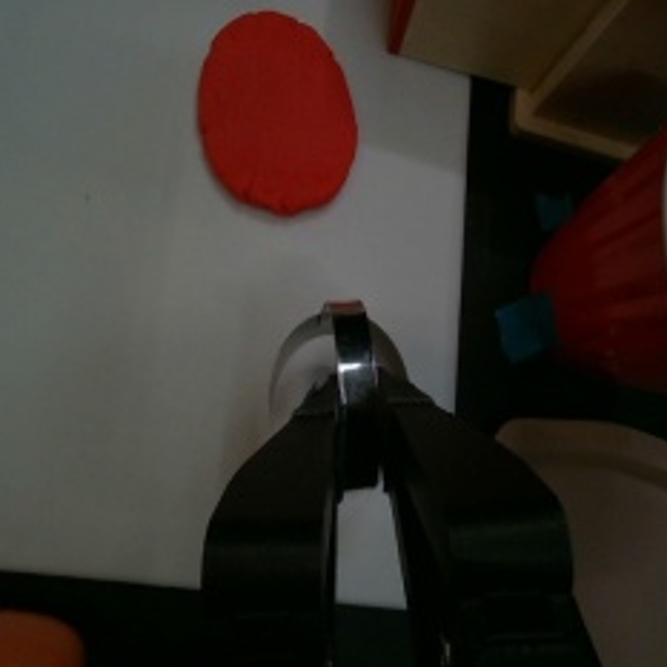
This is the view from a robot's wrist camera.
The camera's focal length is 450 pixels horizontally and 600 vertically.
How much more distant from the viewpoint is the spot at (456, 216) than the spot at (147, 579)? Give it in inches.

1.7

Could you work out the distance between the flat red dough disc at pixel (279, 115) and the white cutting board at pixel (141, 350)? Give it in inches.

4.2

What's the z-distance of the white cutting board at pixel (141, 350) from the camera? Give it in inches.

8.2

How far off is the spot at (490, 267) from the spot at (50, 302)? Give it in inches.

8.6

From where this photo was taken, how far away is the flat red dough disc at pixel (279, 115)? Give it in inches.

8.7

